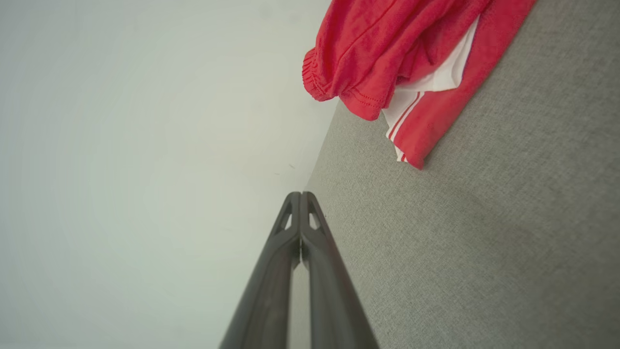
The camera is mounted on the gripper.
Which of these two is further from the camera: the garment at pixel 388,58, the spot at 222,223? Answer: spot at 222,223
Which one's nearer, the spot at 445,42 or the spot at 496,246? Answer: spot at 496,246
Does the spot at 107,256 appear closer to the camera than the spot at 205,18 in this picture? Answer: no
